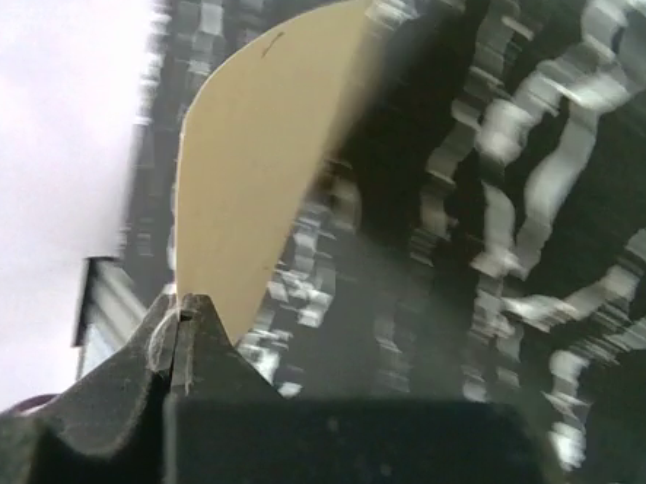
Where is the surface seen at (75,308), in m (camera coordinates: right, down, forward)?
(-0.246, 0.066, 0.598)

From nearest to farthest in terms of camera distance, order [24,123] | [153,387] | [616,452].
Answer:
[153,387], [616,452], [24,123]

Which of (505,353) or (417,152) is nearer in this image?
(505,353)

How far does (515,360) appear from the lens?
232 mm

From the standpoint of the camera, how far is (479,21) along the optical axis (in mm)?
249

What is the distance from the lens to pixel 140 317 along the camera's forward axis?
481 mm

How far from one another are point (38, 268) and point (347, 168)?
15.17 inches

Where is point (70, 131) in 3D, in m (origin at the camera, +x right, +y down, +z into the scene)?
(-0.227, -0.100, 0.540)

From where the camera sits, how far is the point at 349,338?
29.7 cm

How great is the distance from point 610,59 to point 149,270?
35.0 cm

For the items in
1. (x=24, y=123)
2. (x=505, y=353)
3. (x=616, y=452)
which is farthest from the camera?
(x=24, y=123)

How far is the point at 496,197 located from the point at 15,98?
1.404 feet

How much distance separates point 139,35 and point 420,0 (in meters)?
0.32

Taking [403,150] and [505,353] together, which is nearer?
[505,353]

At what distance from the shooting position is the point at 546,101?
227 mm

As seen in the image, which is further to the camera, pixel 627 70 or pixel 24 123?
pixel 24 123

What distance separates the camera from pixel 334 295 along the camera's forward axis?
306 millimetres

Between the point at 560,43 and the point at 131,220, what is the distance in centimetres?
36.7

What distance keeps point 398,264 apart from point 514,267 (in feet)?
0.18

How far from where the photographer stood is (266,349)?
34.7 cm

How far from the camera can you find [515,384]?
23.2cm

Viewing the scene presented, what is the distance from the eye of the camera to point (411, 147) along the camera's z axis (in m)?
0.27

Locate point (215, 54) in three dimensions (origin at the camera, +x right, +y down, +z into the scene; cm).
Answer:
(-7.1, -12.3, 40.7)
